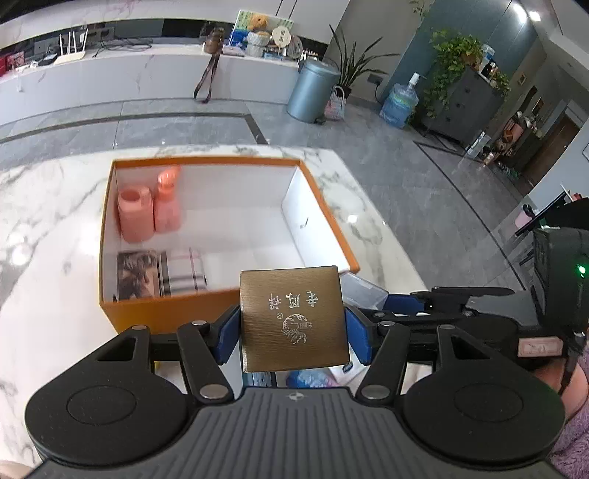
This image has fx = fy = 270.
Input: How much distance lies between point (438, 336) and point (481, 153), point to point (m)?
Output: 4.32 m.
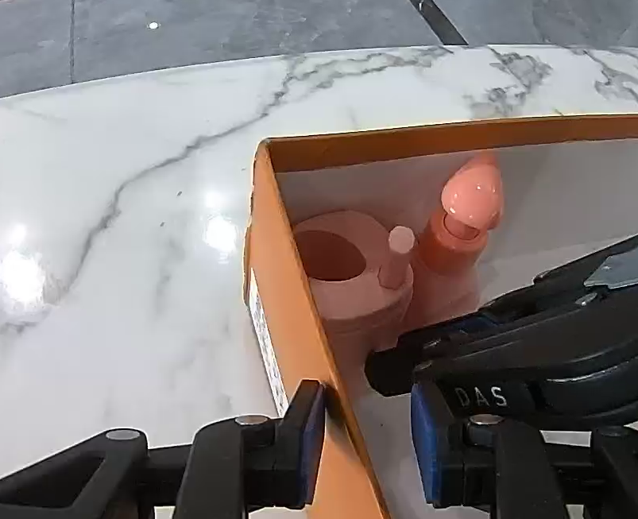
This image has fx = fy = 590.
Input: How much distance lies between point (250, 49) and point (624, 6), point to point (m)?
Output: 1.14 m.
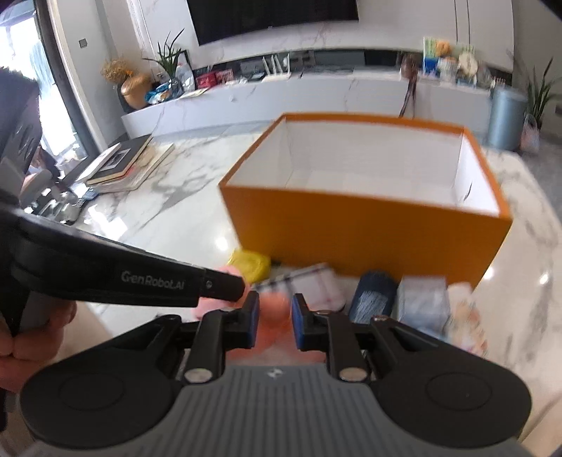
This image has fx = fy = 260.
Input: How much distance lies between point (254, 262) and point (458, 409), point to point (m)?
Output: 0.28 m.
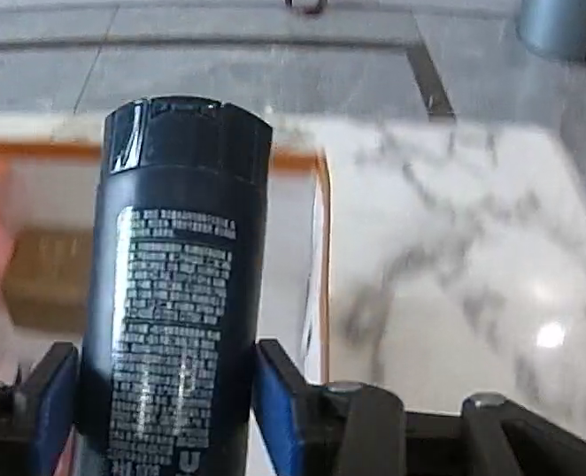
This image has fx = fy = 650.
Input: How much distance lies between point (406, 194) and point (502, 349), point to point (m)?
Output: 0.16 m.
